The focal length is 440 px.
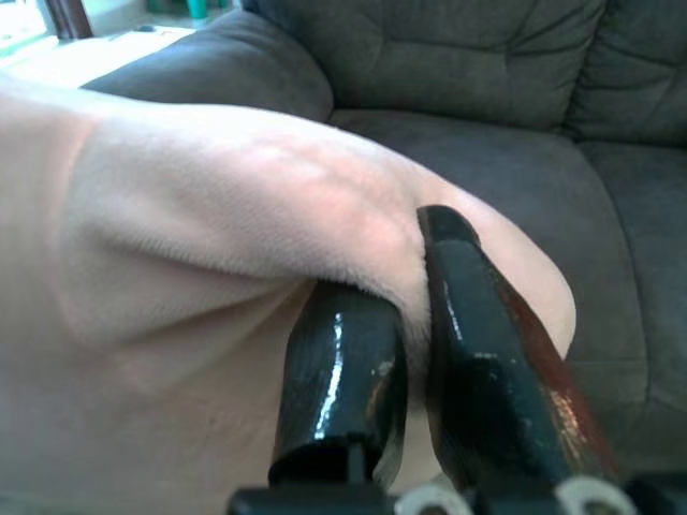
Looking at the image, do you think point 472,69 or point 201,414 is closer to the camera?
point 201,414

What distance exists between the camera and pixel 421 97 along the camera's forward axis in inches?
31.91

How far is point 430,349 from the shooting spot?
6.2 cm

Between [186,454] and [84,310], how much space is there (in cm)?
4.4

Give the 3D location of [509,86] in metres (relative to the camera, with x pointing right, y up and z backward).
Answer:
(0.306, 0.295, -0.793)

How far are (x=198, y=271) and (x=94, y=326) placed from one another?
3.1 cm

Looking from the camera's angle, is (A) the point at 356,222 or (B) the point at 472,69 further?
(B) the point at 472,69

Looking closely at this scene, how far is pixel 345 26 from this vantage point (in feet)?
2.54

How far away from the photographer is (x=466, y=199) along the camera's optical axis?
110mm

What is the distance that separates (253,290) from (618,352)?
1.754ft

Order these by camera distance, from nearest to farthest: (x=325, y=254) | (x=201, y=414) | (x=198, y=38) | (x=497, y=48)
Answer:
(x=325, y=254), (x=201, y=414), (x=198, y=38), (x=497, y=48)

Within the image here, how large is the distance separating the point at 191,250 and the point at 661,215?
2.344ft

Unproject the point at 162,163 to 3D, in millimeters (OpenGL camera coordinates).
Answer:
(-31, 14, -74)

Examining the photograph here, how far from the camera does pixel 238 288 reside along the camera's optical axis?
70 mm

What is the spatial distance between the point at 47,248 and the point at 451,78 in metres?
0.81

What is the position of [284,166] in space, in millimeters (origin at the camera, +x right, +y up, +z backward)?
(-9, 13, -69)

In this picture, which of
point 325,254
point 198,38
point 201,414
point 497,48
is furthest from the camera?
point 497,48

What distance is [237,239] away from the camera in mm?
65

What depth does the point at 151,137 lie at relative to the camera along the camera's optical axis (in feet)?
0.26

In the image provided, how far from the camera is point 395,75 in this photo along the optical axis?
0.80m

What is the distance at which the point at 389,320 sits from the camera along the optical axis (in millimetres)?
58

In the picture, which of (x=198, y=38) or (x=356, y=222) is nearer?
(x=356, y=222)

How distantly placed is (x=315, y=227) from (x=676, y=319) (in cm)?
58.7
